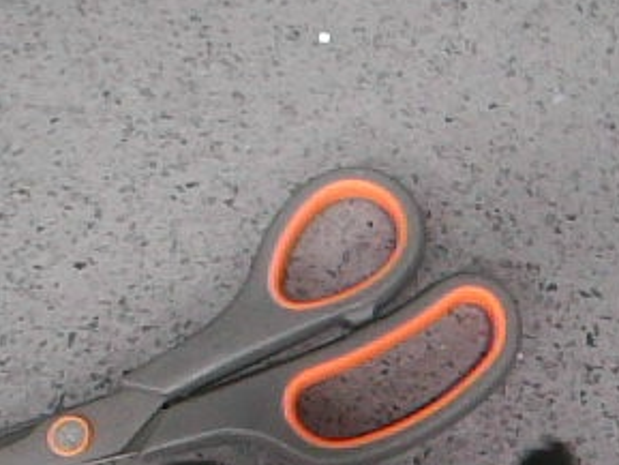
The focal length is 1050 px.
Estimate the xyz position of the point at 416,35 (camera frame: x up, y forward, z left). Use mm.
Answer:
(59, 317, -32)

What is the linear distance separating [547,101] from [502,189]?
31 mm

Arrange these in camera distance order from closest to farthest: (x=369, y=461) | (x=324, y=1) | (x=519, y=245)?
(x=369, y=461) → (x=519, y=245) → (x=324, y=1)

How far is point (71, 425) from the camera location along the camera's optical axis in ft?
0.91

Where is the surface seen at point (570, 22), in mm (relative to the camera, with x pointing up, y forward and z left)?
(64, 316, -79)

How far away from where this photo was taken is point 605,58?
1.025 ft

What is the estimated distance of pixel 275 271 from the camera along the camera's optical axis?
28.8cm

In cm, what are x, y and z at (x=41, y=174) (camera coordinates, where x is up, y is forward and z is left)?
(1.6, 30.8, 7.6)

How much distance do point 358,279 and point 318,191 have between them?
27mm

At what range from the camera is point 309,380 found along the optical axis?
27.8cm

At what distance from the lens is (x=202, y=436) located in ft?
0.90

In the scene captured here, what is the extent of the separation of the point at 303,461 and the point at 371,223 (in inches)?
2.79

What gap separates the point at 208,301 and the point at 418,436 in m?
0.07

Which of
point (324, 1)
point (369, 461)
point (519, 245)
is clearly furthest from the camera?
point (324, 1)

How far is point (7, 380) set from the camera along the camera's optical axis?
0.953 ft

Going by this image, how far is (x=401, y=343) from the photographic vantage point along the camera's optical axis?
0.952ft

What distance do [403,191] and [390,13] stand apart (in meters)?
0.06

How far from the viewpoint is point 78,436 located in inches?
10.86

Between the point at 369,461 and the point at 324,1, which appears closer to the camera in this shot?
the point at 369,461

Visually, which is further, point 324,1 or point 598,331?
point 324,1

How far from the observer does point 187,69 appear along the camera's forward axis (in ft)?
1.04

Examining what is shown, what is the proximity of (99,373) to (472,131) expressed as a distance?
0.13 m
